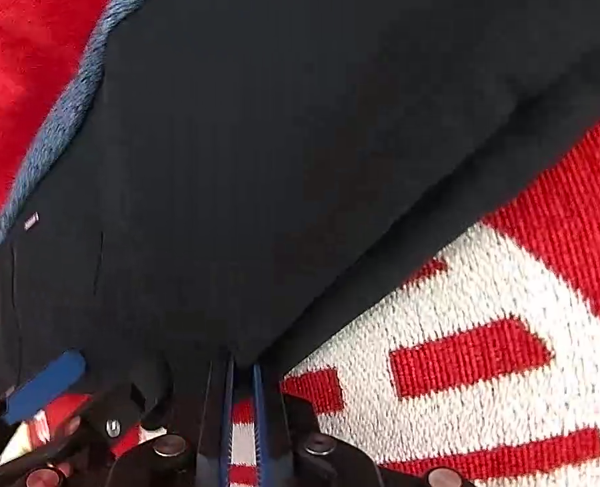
Prompt: Tell me the distance from the viewpoint to the surface at (443, 235). Report lengths in centimetres. Leave out the unit.
Response: 11.5

Prompt: What's the camera's distance to the surface at (585, 313) in centimetres? Leave out the unit.
Response: 9.3

Prompt: Tell me the distance from the viewpoint to the surface at (356, 357). Report lengths in centimetres. Leave out the unit.
Response: 13.5

Prompt: Give me the range from the camera to the surface at (563, 191). Report lengths in centimetres. Leave out the unit.
Response: 9.7

Prompt: Checking: how far is the surface at (356, 357) from the surface at (585, 313) in centimetres? Leave out the unit.
Response: 7.6

Prompt: The surface at (443, 235) to the surface at (580, 220), how far in centimetres? Leave out the unit.
Response: 4.2

Prompt: Could you tell me how far apart the surface at (157, 457) and the surface at (211, 339) really are in centimetres? Leave out the unit.
Response: 9.5

Prompt: Which is the more faraway one, the surface at (157, 457) or the surface at (211, 339)?
Response: surface at (211, 339)

